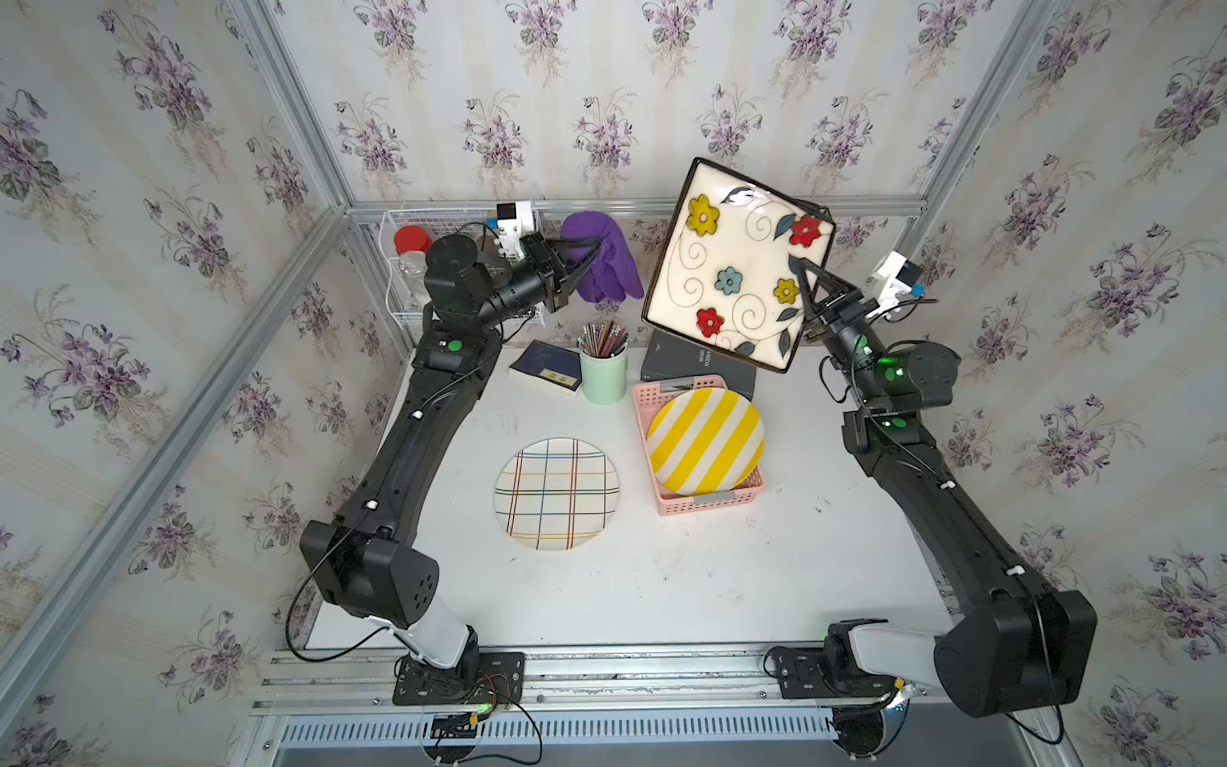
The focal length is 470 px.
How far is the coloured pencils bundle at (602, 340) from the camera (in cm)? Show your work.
True size: about 11.9 cm
Edges: (575, 340), (629, 340)
Size in pixels = 629 - 575 = 54 px
Distance = focal length * true size / size in pixels = 470 * 11.9 / 54 = 103.6 cm
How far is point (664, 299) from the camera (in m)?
0.567
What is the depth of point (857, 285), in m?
1.151
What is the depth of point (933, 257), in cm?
98.5
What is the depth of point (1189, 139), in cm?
56.1
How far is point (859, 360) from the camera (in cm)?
58.0
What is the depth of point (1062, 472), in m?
0.712
